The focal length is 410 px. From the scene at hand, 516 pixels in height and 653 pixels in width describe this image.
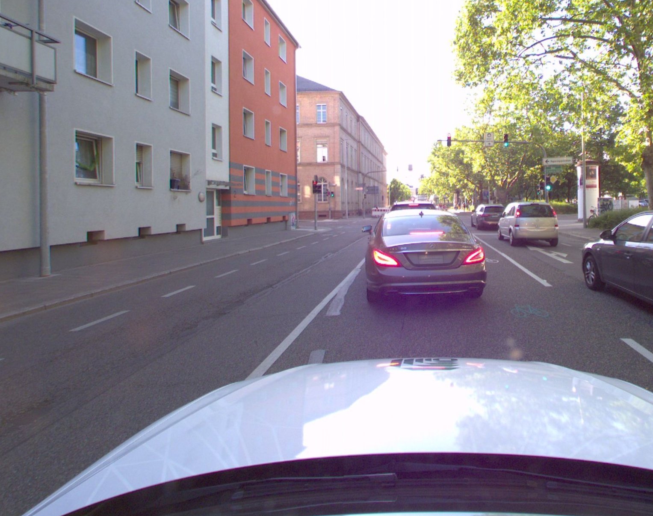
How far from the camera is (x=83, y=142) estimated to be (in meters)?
12.7

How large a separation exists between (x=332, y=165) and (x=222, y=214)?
26.6 m

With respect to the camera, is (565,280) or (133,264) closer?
(565,280)

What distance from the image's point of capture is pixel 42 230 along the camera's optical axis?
10658 mm

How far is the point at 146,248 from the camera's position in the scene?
48.0 feet

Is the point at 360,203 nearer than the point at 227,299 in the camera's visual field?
No

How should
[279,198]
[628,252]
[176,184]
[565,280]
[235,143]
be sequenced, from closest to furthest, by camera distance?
[628,252] < [565,280] < [176,184] < [235,143] < [279,198]

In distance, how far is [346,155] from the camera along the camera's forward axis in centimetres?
4452

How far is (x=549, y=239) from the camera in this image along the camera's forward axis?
13510 millimetres

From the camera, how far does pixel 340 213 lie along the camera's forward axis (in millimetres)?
44996

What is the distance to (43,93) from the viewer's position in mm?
9572

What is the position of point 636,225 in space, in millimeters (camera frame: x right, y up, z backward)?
(4479, 414, -5194)

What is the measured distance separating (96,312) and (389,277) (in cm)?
471

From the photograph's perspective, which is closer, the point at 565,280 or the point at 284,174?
the point at 565,280

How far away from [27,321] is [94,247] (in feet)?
18.5

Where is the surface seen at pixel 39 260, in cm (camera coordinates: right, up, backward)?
(-623, 7, -1113)

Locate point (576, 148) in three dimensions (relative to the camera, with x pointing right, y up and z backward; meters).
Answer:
(32.35, 13.76, -47.10)

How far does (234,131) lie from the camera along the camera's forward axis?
1959 cm

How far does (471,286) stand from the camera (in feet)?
18.5

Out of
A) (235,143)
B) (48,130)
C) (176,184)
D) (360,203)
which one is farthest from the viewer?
(360,203)

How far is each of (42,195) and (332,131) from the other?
36.4 m

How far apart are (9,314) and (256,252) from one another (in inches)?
328

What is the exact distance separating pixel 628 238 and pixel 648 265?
3.34 feet
